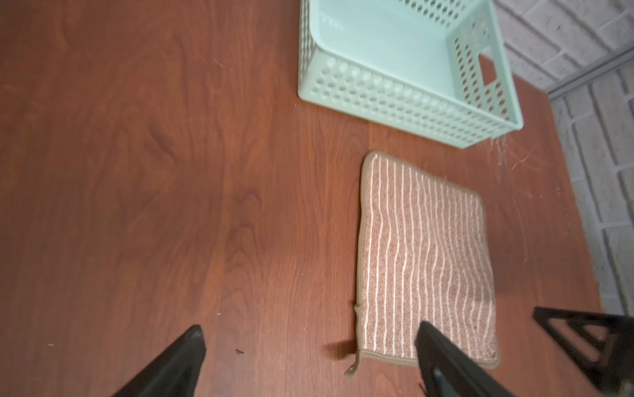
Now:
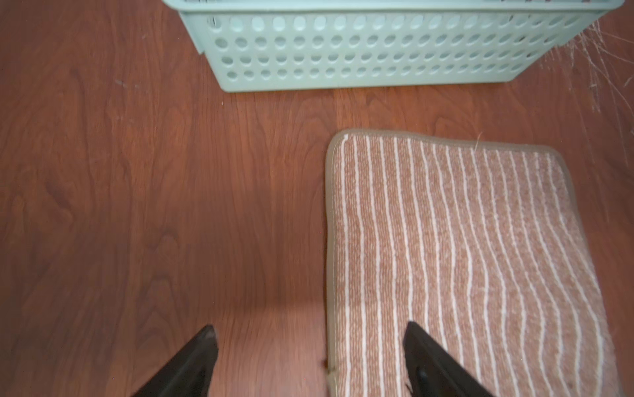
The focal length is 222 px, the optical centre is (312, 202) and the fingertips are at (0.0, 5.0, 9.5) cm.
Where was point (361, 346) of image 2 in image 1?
[375, 293]
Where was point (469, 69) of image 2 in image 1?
[446, 135]
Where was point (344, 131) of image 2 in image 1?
[375, 151]
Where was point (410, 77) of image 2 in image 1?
[415, 129]
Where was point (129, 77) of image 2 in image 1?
[225, 61]
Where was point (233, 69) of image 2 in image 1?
[318, 87]
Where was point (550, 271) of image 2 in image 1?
[472, 264]
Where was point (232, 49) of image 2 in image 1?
[328, 77]
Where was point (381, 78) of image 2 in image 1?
[400, 124]
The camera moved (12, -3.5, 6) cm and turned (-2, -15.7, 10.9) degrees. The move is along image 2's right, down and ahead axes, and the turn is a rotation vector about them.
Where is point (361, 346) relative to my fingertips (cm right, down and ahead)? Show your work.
Same point in image 1: (375, 293)
Lens distortion: small
Corrected for the turn = (375, 293) rotated by (2, 15.7, -10.9) degrees = (465, 275)
Disparity in x = 465 - 361 = 104 px
Pixels from centre = 465 - 312 = 153 px
Depth = (focal length · move right - pixels from centre · move ahead) / disparity = (222 · 12 - 153 · 6) / 104 = (2664 - 918) / 104 = 1746 / 104 = 16.8 cm
Right of the camera ≈ 3.7 cm
Down from the camera ≈ 10.2 cm
From the fingertips = (right, down, depth) - fingertips = (3.7, 10.2, 16.8) - (0.0, 5.0, 9.5) = (3.7, 5.2, 7.3) cm
If I closed now, would that point be between the fingertips? no
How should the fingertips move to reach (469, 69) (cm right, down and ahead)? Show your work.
Same point in image 1: (446, 135)
Lens distortion: small
Corrected for the turn = (446, 135) rotated by (2, 15.7, -10.9) degrees = (529, 72)
Disparity in x = 529 - 469 = 60 px
Pixels from centre = 529 - 312 = 217 px
Depth = (focal length · move right - pixels from centre · move ahead) / disparity = (222 · 12 - 217 · 6) / 60 = (2664 - 1302) / 60 = 1362 / 60 = 22.7 cm
Right of the camera ≈ 16.0 cm
Down from the camera ≈ -12.7 cm
From the fingertips = (right, down, depth) - fingertips = (16.0, -12.7, 22.7) - (0.0, 5.0, 9.5) = (16.0, -17.7, 13.2) cm
If I closed now, would that point be between the fingertips? no
